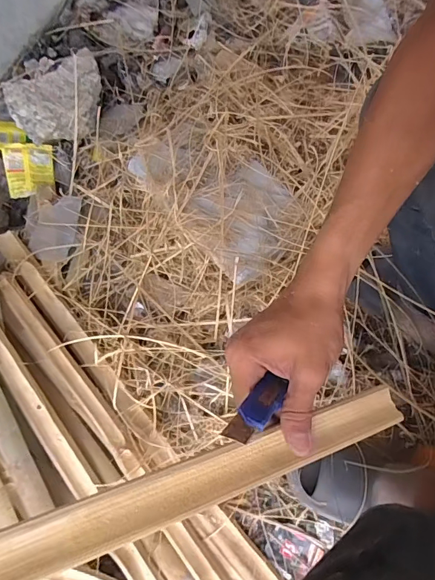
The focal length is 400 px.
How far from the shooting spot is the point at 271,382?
304mm

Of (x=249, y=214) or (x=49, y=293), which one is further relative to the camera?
(x=49, y=293)

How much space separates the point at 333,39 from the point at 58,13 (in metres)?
0.68

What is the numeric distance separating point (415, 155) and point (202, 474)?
28.2 centimetres

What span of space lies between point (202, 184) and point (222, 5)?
55.6 centimetres

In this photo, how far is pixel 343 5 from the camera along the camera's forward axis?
886 mm

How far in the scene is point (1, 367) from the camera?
73.0 centimetres

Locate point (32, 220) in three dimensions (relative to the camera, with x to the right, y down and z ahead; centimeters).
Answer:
(-37.6, -15.3, 91.1)

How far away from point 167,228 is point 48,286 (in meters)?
0.27

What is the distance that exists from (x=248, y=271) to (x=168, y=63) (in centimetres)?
59.0

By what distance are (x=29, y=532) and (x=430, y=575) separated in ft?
0.95

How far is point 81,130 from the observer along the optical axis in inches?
37.44

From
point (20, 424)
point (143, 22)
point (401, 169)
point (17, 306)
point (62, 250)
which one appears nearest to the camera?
point (401, 169)

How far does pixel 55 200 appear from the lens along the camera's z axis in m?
0.91

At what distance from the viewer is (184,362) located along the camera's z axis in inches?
29.33

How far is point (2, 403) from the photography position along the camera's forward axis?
705 mm

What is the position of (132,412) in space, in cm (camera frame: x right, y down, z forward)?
(-13.8, 21.1, 74.7)

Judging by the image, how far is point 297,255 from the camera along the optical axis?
733mm

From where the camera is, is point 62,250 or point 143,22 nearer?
point 62,250

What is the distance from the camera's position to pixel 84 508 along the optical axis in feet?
0.87

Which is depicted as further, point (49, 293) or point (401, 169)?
point (49, 293)

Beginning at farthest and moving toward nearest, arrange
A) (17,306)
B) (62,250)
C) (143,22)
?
(143,22), (62,250), (17,306)

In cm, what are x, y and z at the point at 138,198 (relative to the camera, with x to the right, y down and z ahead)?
(-15.5, -19.7, 87.3)
